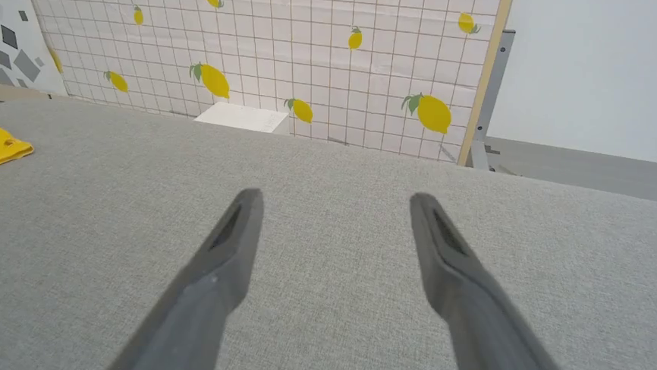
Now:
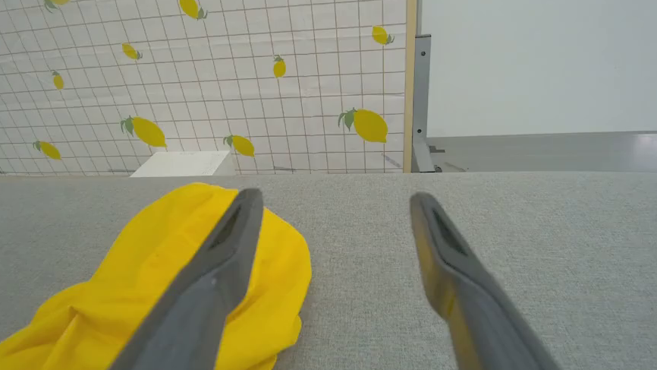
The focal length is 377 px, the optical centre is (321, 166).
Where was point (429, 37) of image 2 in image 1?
[512, 33]
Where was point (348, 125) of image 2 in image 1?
[411, 110]
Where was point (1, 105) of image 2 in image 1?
[81, 31]
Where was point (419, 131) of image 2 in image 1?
[480, 129]
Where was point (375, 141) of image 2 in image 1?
[435, 130]
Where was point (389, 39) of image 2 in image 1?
[474, 28]
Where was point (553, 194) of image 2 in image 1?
[637, 218]
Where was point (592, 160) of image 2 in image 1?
[653, 192]
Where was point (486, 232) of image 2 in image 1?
[569, 242]
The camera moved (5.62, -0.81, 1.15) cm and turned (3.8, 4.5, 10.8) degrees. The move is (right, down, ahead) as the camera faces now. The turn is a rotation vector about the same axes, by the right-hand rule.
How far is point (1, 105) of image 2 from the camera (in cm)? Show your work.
Same point in image 1: (81, 31)
Lens distortion: too large to triangulate
Depth ≈ 102.2 cm
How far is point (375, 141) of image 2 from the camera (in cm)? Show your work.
Same point in image 1: (435, 130)
Lens distortion: small
Corrected for the turn = (435, 130) rotated by (-3.8, -4.5, -10.8) degrees = (397, 138)
Shift in x = 397 - 375 = 22 px
Pixels from centre = 397 - 321 = 76 px
Depth = (focal length × move right - pixels from centre × move ahead) / shift = (377 × 5.62 - 76 × 1.15) / 22 = (2118.74 - 87.4) / 22 = 2031.34 / 22 = 92.3 cm
